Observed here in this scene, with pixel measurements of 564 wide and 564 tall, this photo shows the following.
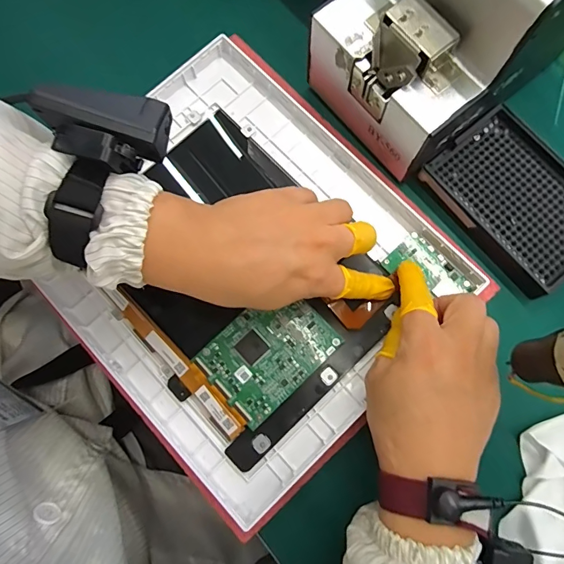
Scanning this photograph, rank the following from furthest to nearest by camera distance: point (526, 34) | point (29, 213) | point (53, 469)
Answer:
point (53, 469) → point (526, 34) → point (29, 213)

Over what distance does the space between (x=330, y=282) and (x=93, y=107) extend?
17.3 cm

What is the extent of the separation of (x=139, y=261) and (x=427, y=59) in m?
0.223

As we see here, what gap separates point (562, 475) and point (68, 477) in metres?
0.386

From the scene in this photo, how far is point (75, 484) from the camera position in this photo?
347mm

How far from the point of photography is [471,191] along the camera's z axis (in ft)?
1.124

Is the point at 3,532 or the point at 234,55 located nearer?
the point at 3,532

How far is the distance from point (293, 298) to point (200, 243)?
0.072m

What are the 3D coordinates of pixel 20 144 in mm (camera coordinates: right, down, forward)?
(-138, -73, 220)

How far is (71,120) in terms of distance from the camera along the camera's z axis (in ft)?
0.727

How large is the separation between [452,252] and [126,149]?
24.5cm

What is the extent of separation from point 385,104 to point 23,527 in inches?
15.30

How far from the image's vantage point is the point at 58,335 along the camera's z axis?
1.656 ft

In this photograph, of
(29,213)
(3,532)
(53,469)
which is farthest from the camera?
(53,469)

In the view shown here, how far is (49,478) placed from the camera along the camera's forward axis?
0.344 m

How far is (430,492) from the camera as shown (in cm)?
23.2

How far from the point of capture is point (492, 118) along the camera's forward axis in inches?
13.78

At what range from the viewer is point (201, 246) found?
241 millimetres

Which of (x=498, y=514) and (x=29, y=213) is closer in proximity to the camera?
(x=29, y=213)

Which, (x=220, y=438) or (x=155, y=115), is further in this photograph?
(x=220, y=438)

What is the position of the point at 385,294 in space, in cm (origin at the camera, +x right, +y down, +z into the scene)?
(7.8, 0.9, 31.5)

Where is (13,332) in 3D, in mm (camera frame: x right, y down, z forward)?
(-325, 61, 503)

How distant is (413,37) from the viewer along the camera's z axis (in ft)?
0.881
